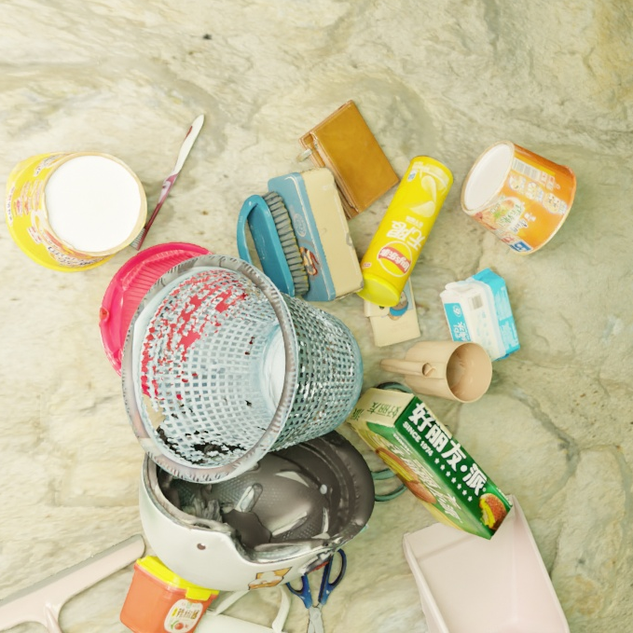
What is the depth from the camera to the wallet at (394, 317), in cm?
120.2
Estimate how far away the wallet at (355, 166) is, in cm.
115.5
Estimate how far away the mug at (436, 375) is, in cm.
119.6
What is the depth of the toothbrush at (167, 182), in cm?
102.4
